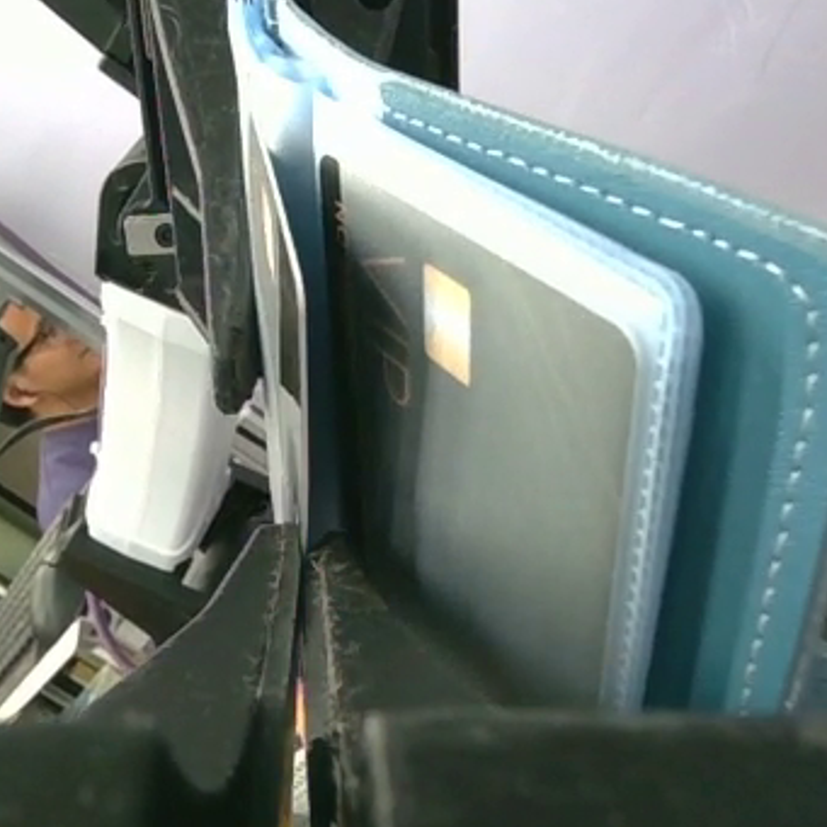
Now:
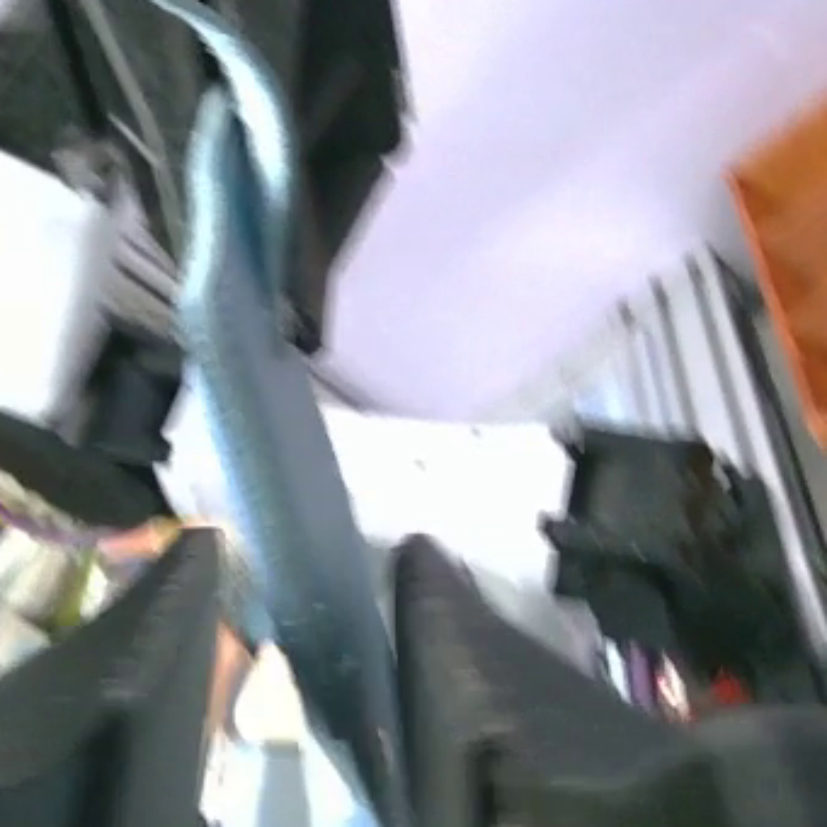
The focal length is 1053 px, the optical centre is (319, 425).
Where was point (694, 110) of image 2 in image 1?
hidden
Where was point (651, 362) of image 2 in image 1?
hidden
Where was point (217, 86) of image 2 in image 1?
hidden
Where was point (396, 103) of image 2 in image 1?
hidden
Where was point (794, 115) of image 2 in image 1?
out of view
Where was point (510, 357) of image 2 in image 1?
hidden
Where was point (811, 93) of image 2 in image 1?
out of view
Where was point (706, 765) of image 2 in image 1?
on the gripper
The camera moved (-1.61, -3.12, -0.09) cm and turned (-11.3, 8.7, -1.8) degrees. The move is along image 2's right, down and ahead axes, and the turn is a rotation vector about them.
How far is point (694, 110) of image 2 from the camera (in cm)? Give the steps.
Match in image 1: hidden, so can't triangulate
Depth ≈ 67.8 cm
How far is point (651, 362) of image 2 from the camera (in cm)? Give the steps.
Match in image 1: hidden, so can't triangulate
Depth ≈ 73.5 cm
